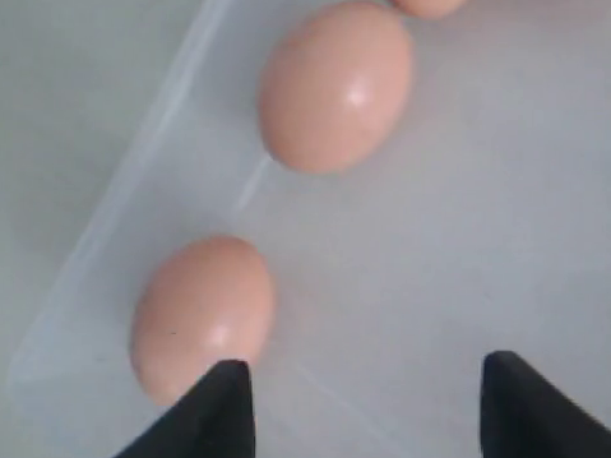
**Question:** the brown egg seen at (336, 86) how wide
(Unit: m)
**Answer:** Approx. 0.05 meters

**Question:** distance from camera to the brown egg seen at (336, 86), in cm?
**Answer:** Approx. 18 centimeters

